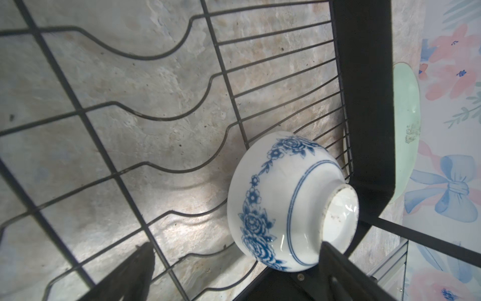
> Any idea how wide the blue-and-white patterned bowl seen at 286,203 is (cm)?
9.7cm
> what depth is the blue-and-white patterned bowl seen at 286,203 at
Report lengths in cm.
10.8cm
